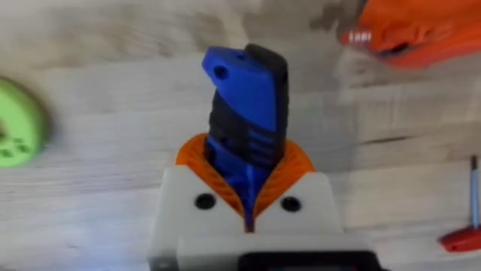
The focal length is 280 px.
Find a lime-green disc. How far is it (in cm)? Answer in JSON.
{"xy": [22, 117], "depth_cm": 24.8}
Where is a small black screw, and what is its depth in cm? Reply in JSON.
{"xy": [206, 199], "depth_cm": 12.4}
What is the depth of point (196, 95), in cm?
26.4
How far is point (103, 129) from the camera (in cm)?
27.7
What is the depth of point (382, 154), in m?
0.29
